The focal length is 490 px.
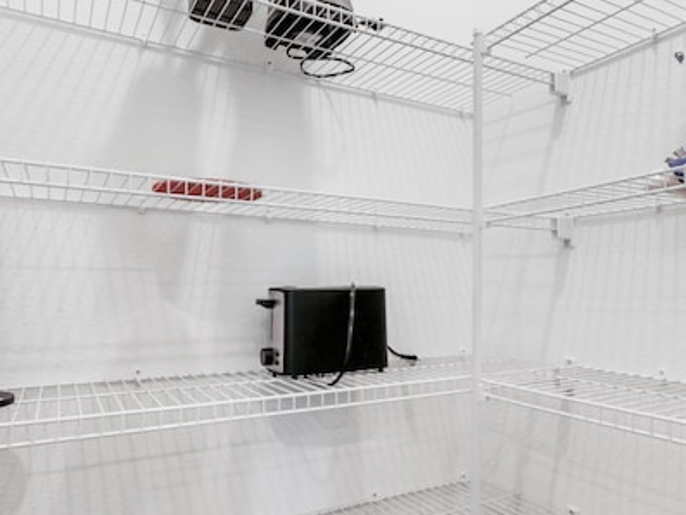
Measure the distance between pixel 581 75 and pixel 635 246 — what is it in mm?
451

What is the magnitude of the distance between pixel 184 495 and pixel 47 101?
0.82m

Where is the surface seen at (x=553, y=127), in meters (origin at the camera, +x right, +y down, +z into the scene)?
(0.55, -0.34, 1.24)

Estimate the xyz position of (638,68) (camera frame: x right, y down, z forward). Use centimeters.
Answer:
(64, -41, 103)

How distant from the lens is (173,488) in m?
1.01

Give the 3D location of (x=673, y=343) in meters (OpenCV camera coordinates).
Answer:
(0.67, 0.17, 0.93)

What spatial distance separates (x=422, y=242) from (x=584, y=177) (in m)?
0.45

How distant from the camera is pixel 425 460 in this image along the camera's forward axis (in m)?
1.33

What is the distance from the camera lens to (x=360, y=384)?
3.16 feet

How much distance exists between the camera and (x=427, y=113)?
143 cm

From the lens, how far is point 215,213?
1.10m

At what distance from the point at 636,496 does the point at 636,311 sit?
390 millimetres

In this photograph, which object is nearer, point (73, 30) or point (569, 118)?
point (73, 30)

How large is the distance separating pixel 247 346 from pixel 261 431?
0.20 metres

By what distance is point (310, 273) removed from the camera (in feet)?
3.95

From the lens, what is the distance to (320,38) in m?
1.06

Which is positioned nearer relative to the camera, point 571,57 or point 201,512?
point 201,512

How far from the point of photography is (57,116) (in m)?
0.98

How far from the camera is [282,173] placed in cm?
119

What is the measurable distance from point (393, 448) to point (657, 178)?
898 millimetres

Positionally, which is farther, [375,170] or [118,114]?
[375,170]
